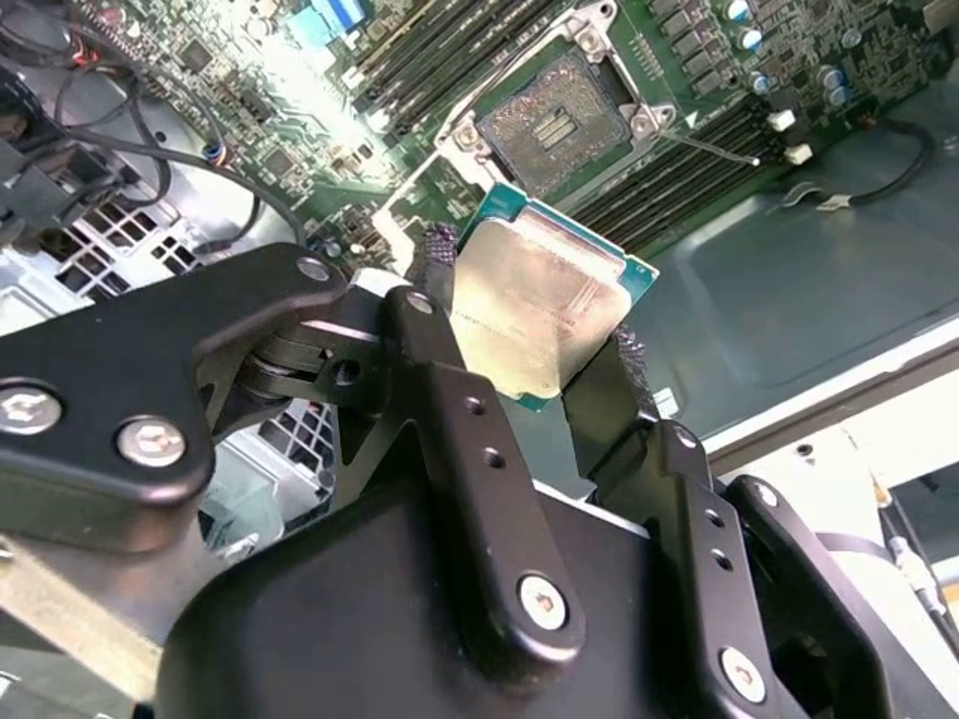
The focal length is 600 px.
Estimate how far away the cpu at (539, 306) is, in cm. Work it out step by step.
Actual span ~ 4.2 cm
Endpoints: (456, 257), (601, 344)
Span in pixels = sqrt((601 - 456)**2 + (344 - 257)**2) = 169 px
Depth = focal length * actual span / span in pixels = 600 * 4.2 / 169 = 14.9 cm
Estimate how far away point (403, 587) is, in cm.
6.4
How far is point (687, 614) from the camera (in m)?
0.07
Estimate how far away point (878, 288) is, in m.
0.22
